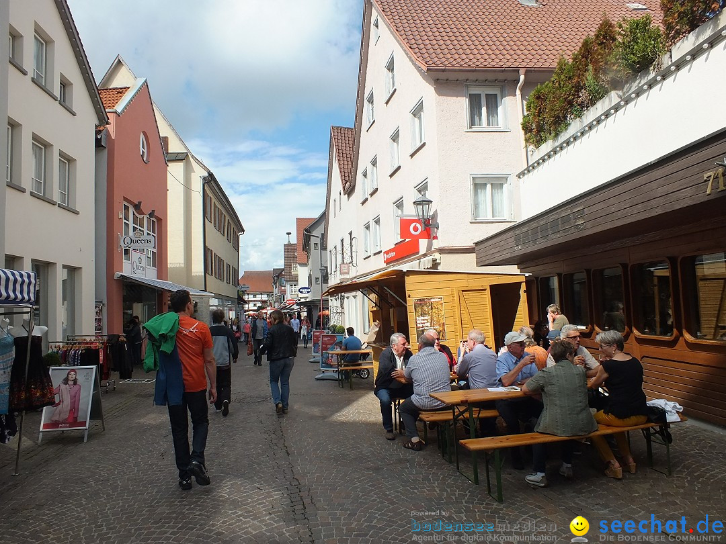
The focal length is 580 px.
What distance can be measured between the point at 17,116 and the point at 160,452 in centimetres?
904

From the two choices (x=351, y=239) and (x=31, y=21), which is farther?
(x=351, y=239)

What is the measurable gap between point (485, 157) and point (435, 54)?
3.07 metres

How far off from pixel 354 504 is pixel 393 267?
47.4 feet

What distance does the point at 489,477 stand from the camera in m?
5.55

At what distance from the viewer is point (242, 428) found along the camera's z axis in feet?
27.8

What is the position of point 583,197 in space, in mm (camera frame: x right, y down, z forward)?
(3139, -1059, 8258)

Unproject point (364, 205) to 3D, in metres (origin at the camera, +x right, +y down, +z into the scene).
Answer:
(0.07, -2.82, 24.41)

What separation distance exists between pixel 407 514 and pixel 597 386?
2.39m

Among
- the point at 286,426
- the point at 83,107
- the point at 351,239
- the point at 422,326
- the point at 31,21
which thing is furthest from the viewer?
the point at 351,239

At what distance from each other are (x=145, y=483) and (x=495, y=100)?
12920mm

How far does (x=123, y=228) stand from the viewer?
18.6 metres

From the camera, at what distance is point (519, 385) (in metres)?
6.70

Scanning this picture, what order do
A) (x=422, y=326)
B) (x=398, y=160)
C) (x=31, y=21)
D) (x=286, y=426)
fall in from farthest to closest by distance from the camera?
(x=398, y=160) → (x=31, y=21) → (x=422, y=326) → (x=286, y=426)

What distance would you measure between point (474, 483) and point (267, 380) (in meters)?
10.0

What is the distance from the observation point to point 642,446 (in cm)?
665

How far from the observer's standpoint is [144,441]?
25.3 feet

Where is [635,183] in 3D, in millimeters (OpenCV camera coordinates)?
(3293, -1068, 6996)

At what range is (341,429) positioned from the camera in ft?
27.0

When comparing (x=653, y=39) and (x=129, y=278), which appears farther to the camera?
(x=129, y=278)

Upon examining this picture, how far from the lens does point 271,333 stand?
957cm

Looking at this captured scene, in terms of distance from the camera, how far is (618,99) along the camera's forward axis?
325 inches

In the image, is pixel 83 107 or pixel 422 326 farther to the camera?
pixel 83 107
